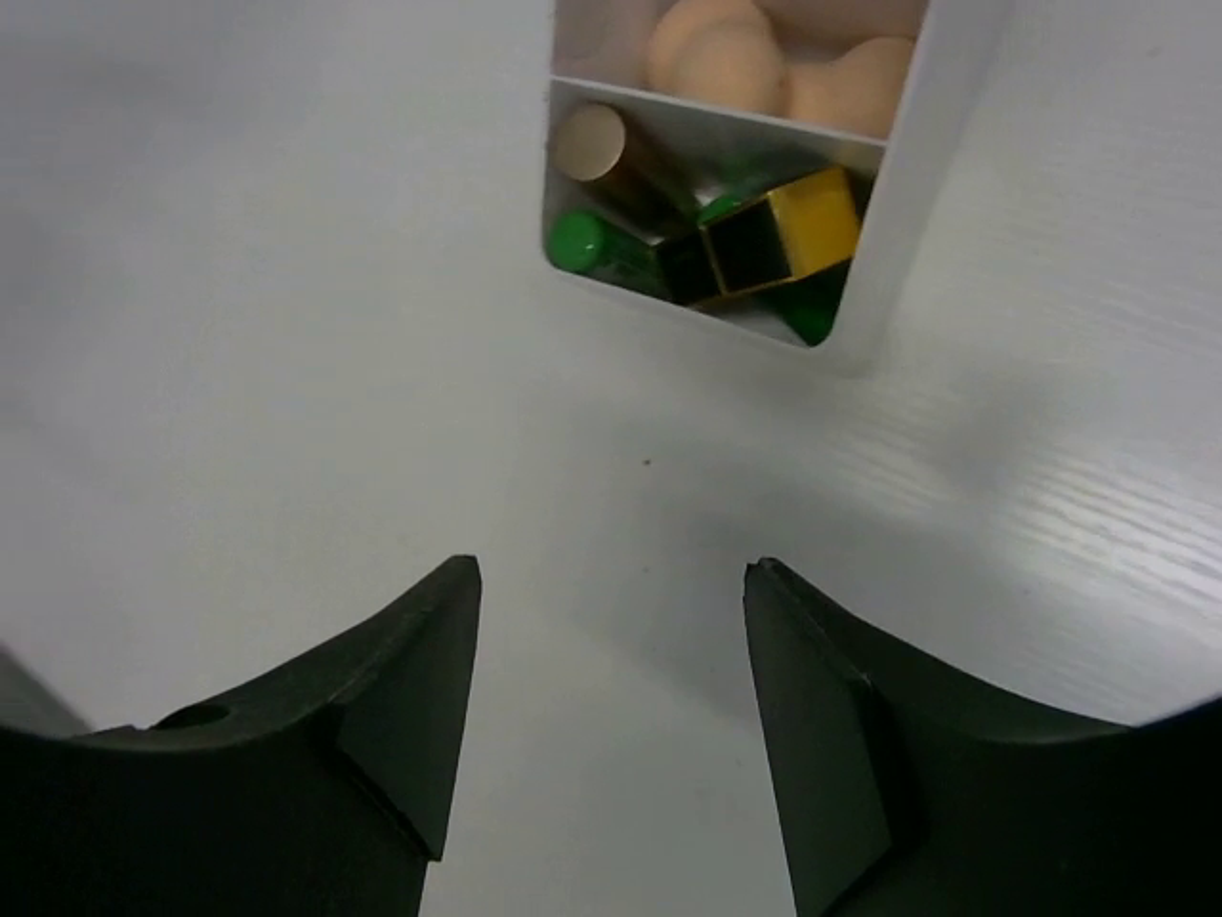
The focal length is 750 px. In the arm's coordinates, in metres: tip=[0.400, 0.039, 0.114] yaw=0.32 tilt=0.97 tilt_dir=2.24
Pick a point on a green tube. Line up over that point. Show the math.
Green tube: pixel (587, 247)
Going straight down, the gripper lands at: (775, 537)
Error right in the image ≈ -0.033 m
Error up in the image ≈ 0.087 m
Image right, in the arm's axes = (cos(yaw), sin(yaw)) = (cos(0.32), sin(0.32)) = (0.949, 0.315)
Image up, in the arm's axes = (-sin(yaw), cos(yaw)) = (-0.315, 0.949)
Move = error right × image right + error up × image up = -0.033 × (0.949, 0.315) + 0.087 × (-0.315, 0.949) = (-0.059, 0.072) m
Target = tip + move = (0.400, 0.039) + (-0.059, 0.072) = (0.341, 0.111) m
Distance to move = √((-0.059)² + 0.072²) = 0.093 m
Lined up before moving (within 0.02 m)? 0.093 ≥ 0.02, so no
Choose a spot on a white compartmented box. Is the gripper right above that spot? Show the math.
White compartmented box: pixel (600, 46)
Going straight down, the gripper lands at: (775, 537)
Error right in the image ≈ -0.027 m
Error up in the image ≈ 0.142 m
Image right, in the arm's axes = (cos(yaw), sin(yaw)) = (cos(0.32), sin(0.32)) = (0.949, 0.315)
Image up, in the arm's axes = (-sin(yaw), cos(yaw)) = (-0.315, 0.949)
Move = error right × image right + error up × image up = -0.027 × (0.949, 0.315) + 0.142 × (-0.315, 0.949) = (-0.070, 0.126) m
Target = tip + move = (0.400, 0.039) + (-0.070, 0.126) = (0.330, 0.165) m
Distance to move = √((-0.070)² + 0.126²) = 0.144 m
Lined up (within 0.02 m)? 0.144 ≥ 0.02, so no
